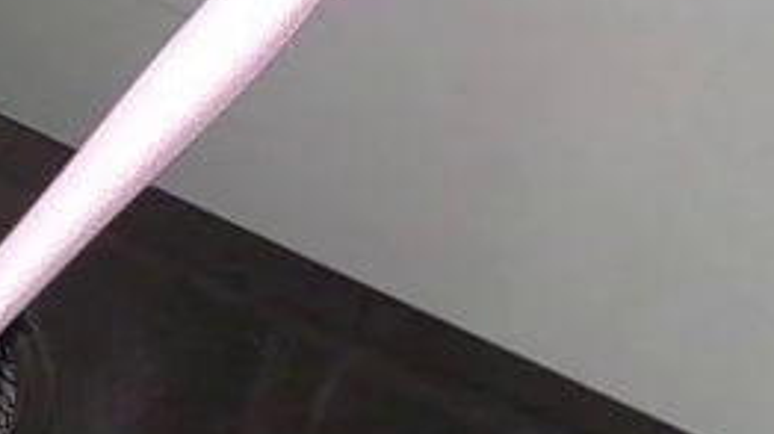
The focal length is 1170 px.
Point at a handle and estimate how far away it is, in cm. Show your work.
Position in the image: (264, 1)
Opposite edges: (77, 151), (129, 199)
Size in the image = √((129 - 77)² + (199 - 151)²) = 71 px
Actual size ≈ 1.2 cm
Depth = focal length × actual size / size in the image = 1170 × 1.2 / 71 = 19.8 cm
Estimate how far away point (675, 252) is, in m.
0.725
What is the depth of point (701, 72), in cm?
67.9
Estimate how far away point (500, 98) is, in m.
0.723
